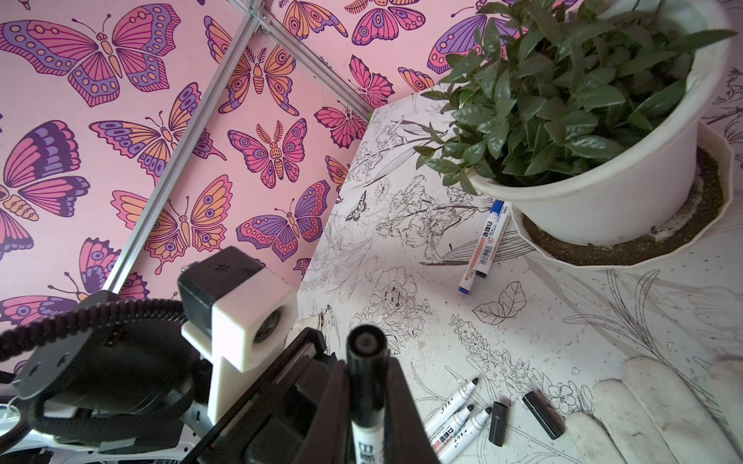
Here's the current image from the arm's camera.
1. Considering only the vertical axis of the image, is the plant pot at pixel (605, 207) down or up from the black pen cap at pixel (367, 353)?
up
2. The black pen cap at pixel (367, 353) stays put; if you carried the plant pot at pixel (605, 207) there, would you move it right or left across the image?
left
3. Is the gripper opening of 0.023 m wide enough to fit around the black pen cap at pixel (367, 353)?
yes
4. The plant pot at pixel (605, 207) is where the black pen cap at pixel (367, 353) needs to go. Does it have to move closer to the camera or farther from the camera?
farther
